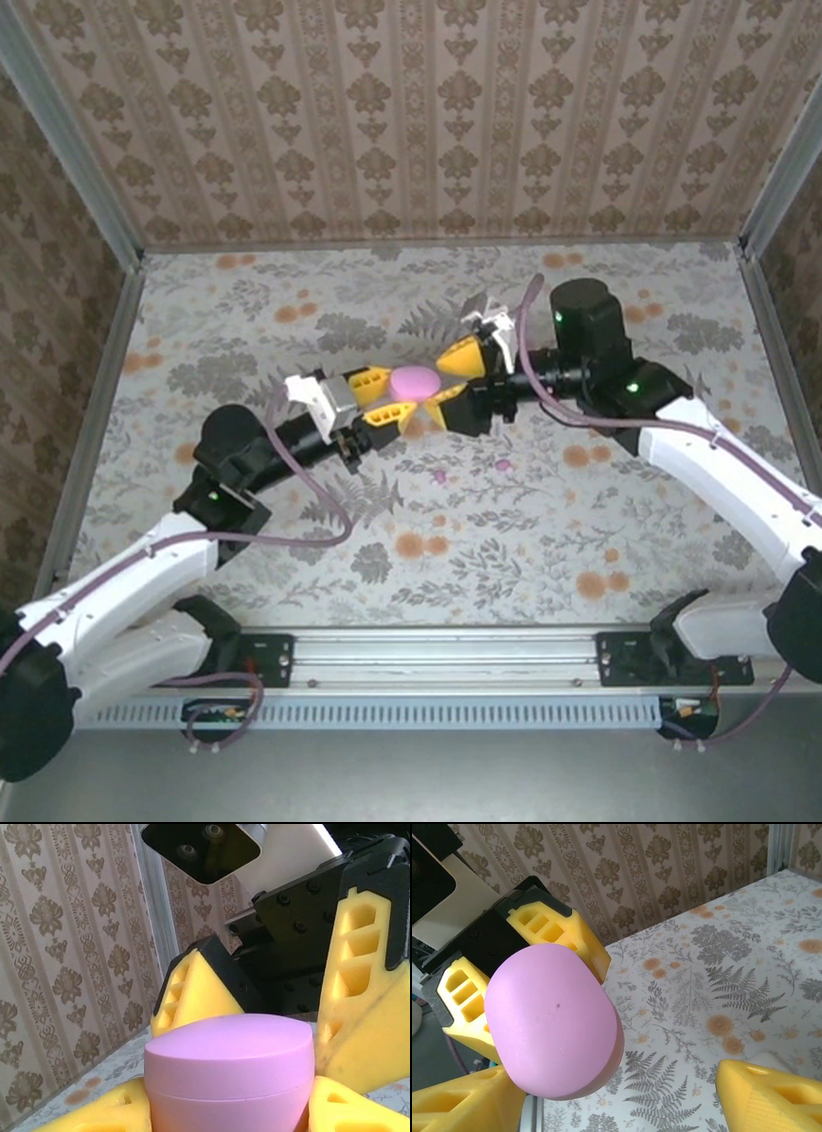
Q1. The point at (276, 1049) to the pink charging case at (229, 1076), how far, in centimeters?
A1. 1.2 cm

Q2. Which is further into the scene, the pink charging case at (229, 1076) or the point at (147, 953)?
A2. the point at (147, 953)

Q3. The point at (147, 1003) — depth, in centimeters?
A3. 90.9 cm

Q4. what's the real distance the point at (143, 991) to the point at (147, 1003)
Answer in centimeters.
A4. 3.3 cm

